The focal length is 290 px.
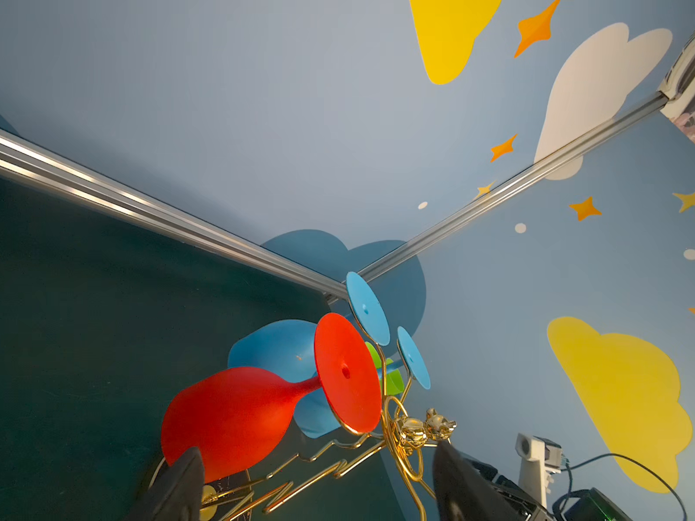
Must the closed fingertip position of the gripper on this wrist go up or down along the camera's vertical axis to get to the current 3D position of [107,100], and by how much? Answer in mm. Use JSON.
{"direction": "up", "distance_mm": 223}

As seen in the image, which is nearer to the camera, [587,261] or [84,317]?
[84,317]

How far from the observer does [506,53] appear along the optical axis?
0.499 meters

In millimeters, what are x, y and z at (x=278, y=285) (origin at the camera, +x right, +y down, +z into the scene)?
(-186, 65, 755)

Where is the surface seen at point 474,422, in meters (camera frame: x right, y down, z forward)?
(0.330, 0.402, 0.779)

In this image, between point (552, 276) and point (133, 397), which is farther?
point (552, 276)

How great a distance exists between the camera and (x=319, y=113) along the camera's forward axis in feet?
1.453

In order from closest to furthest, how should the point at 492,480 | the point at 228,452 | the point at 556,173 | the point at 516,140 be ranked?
the point at 228,452 → the point at 492,480 → the point at 516,140 → the point at 556,173

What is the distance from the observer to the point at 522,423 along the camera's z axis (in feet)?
2.422

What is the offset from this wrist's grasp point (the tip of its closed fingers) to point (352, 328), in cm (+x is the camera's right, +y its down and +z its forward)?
(1.3, -0.9, 13.6)

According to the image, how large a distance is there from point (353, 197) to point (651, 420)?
759 mm

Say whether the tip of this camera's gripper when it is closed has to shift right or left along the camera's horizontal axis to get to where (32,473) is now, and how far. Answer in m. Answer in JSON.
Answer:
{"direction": "left", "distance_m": 0.280}

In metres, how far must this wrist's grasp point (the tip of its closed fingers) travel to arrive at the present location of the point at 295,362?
0.208

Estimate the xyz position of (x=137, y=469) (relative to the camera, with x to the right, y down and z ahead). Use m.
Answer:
(-0.241, 0.224, 0.293)

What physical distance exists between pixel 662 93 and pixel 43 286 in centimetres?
118.7

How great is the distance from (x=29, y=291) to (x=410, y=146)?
1.952 ft

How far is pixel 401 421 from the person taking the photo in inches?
9.94

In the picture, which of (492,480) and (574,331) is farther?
(574,331)

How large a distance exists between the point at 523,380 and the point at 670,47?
26.42 inches

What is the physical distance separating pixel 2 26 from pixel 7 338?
26.3cm

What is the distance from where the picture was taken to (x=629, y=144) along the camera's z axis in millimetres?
791

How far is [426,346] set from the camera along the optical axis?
871 millimetres

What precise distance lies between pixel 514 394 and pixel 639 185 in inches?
20.92

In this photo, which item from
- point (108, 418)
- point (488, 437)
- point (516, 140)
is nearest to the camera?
point (108, 418)

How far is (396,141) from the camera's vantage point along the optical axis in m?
0.558

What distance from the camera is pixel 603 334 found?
2.363 ft

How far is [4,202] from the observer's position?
0.308 m
